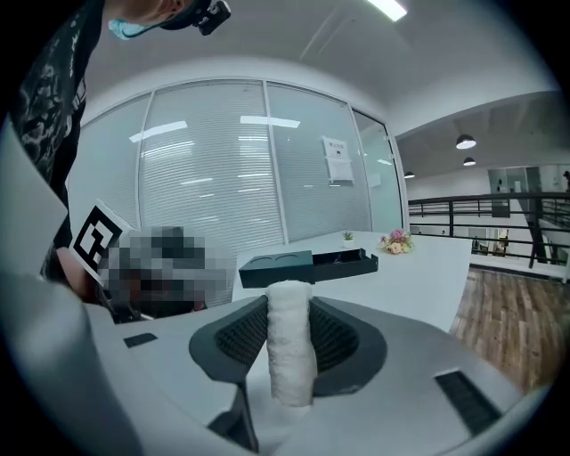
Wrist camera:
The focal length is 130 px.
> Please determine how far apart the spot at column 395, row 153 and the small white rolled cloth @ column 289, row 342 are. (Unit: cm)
~288.9cm
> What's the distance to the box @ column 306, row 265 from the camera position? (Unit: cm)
~39.2cm
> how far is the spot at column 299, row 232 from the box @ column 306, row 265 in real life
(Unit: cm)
~77.8cm
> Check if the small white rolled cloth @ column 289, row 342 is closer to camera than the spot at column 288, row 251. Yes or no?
Yes
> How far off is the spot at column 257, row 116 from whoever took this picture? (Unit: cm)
~98.7cm
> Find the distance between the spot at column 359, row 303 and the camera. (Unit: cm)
~26.6cm
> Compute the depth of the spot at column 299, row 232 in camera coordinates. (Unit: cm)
~116.4cm
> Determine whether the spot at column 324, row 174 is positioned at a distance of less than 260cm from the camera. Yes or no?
Yes
